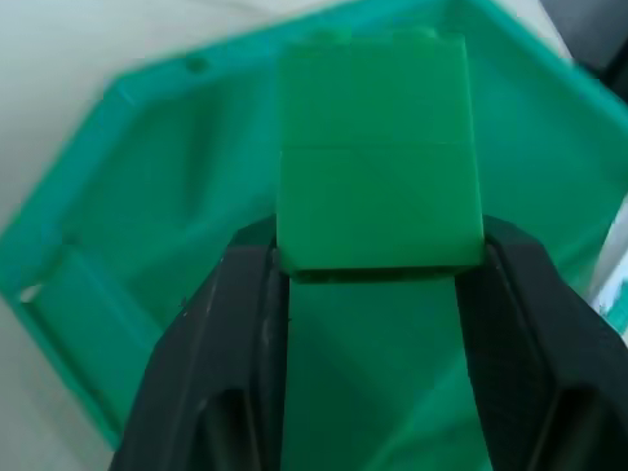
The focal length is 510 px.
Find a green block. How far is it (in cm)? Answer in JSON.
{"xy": [377, 158], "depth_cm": 8.1}
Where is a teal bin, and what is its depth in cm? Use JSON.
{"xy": [56, 246], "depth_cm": 12.3}
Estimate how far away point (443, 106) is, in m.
0.085
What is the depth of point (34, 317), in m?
0.119
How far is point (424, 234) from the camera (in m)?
0.078
